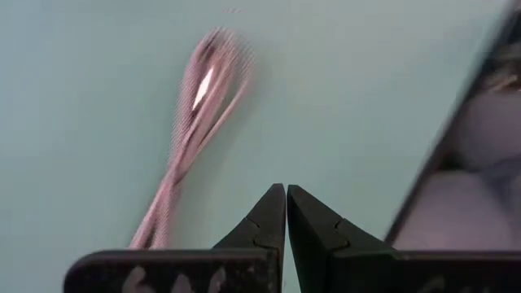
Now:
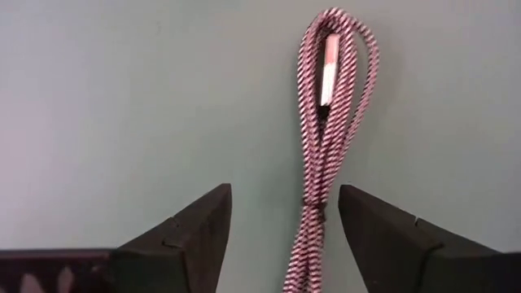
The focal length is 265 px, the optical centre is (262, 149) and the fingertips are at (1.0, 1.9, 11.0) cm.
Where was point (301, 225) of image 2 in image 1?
[157, 195]
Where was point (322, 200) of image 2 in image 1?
[177, 175]
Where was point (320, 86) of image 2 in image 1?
[195, 96]
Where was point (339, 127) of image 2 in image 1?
[203, 124]
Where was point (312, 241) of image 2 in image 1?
[166, 205]
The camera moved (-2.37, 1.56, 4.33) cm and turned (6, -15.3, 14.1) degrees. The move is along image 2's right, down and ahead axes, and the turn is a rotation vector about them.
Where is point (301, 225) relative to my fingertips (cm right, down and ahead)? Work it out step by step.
Same point in image 1: (157, 195)
Lens distortion: small
With the camera's turn undone = (157, 195) rotated by (-6, 15.3, -14.1) degrees = (247, 236)
Shift in x = 247 - 301 = -54 px
Pixels from centre = 247 - 262 = -15 px
Depth = (focal length × move right - pixels from centre × move ahead) / shift = (265 × (-2.37) - (-15) × 4.33) / (-54) = (-628.05 - (-64.95)) / (-54) = -563.1 / (-54) = 10.4 cm
Right of the camera = (x - centre x) × depth / focal length = (301 - 262) × 10.4 / 265 = 1.5 cm
Down from the camera = (y - centre y) × depth / focal length = (225 - 149) × 10.4 / 265 = 3.0 cm
Offset = (right, down, depth) - fingertips = (1.5, 3.0, 10.4) - (1.0, 1.9, 11.0) = (0.5, 1.1, -0.6) cm
Is that point where the fingertips would close? yes
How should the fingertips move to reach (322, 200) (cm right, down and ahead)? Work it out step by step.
Same point in image 1: (177, 175)
Lens distortion: small
With the camera's turn undone = (177, 175) rotated by (-6, 15.3, -14.1) degrees = (261, 213)
Shift in x = 261 - 322 = -61 px
Pixels from centre = 261 - 262 = -1 px
Depth = (focal length × move right - pixels from centre × move ahead) / shift = (265 × (-2.37) - (-1) × 4.33) / (-61) = (-628.05 - (-4.33)) / (-61) = -623.72 / (-61) = 10.2 cm
Right of the camera = (x - centre x) × depth / focal length = (322 - 262) × 10.2 / 265 = 2.3 cm
Down from the camera = (y - centre y) × depth / focal length = (200 - 149) × 10.2 / 265 = 2.0 cm
Offset = (right, down, depth) - fingertips = (2.3, 2.0, 10.2) - (1.0, 1.9, 11.0) = (1.3, 0.1, -0.8) cm
Is that point where the fingertips would close? yes
